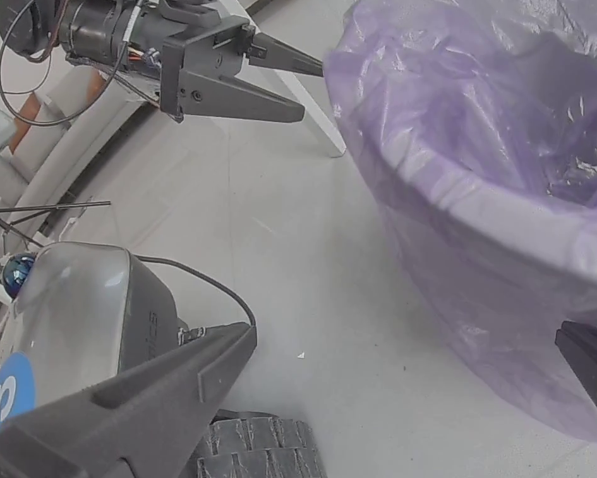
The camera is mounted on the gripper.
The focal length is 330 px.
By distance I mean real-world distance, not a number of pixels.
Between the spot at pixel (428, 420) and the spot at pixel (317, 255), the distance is 24.2 cm.
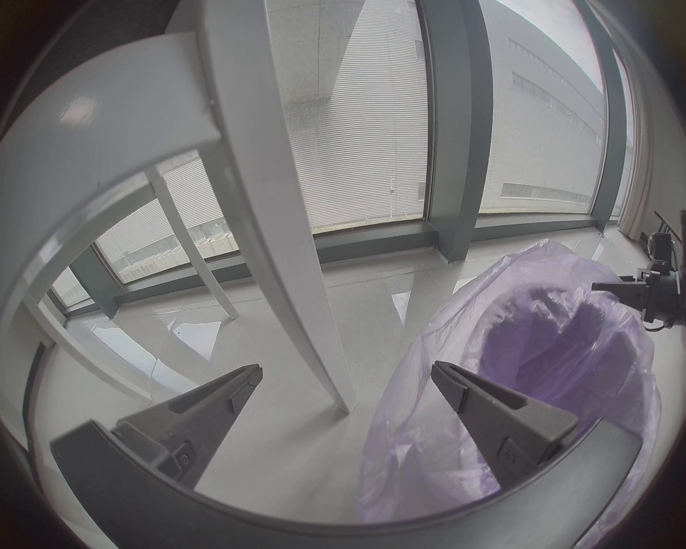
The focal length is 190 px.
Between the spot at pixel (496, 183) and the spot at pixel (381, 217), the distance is 46.0 cm.
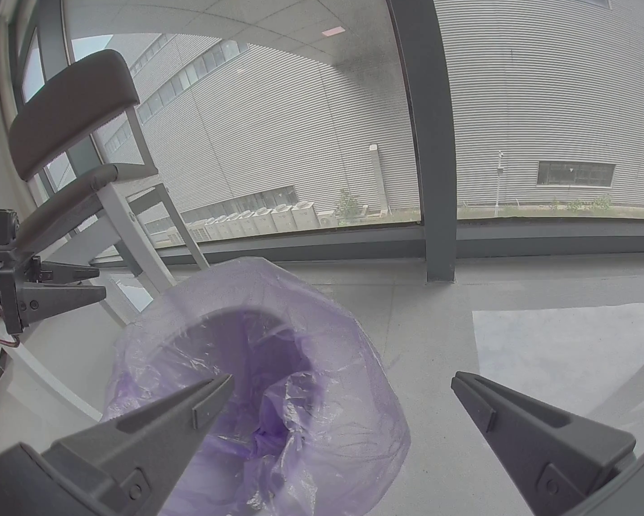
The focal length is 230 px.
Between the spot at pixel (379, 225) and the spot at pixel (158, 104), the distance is 84.7 cm.
